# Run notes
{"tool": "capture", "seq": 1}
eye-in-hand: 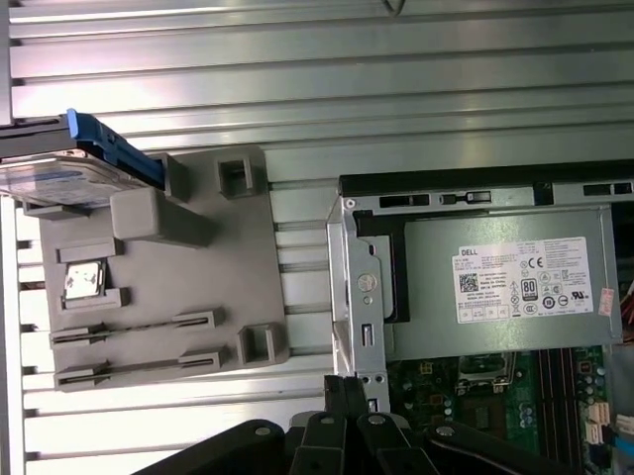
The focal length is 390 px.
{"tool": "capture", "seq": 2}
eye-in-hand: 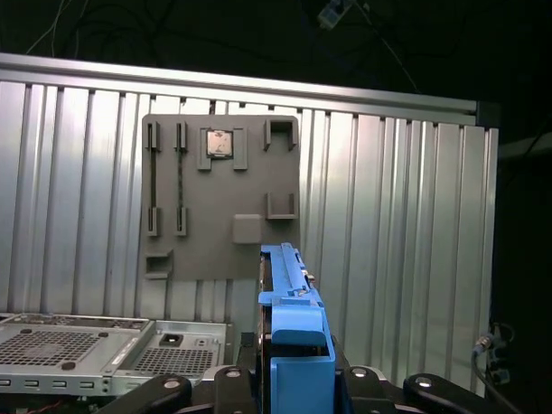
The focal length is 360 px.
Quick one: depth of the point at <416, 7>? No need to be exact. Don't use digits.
One hundred forty-two centimetres.
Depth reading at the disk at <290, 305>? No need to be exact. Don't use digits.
Thirteen centimetres.
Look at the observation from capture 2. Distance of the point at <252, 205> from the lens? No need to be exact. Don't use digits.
Forty-eight centimetres.
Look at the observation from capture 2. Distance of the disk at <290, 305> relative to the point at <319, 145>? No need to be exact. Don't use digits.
Forty centimetres.
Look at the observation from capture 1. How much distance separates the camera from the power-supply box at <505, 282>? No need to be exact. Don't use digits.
Twenty-two centimetres.
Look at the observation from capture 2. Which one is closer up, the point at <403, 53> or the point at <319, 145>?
The point at <319, 145>.
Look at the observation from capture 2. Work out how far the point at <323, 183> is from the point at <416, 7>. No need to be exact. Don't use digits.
One hundred twenty-nine centimetres.
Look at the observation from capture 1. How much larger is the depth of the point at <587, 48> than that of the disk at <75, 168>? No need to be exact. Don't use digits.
Fourteen centimetres.
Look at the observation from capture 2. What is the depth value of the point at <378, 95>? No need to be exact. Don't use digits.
Fifty-one centimetres.
